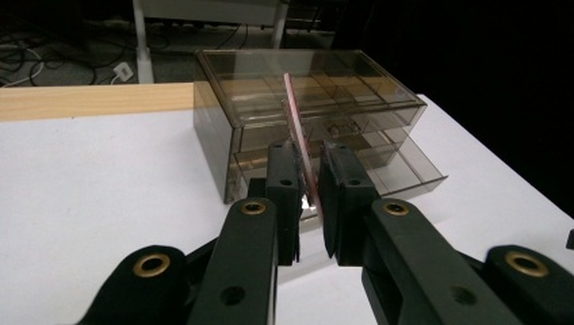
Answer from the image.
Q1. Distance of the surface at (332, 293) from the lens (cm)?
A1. 26.3

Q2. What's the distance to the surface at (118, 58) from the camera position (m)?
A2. 1.591

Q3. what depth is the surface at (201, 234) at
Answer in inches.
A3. 10.8

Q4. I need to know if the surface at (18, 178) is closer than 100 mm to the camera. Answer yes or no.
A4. no

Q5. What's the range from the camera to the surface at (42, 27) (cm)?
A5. 140.3

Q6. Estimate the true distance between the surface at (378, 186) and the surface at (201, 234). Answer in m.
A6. 0.224

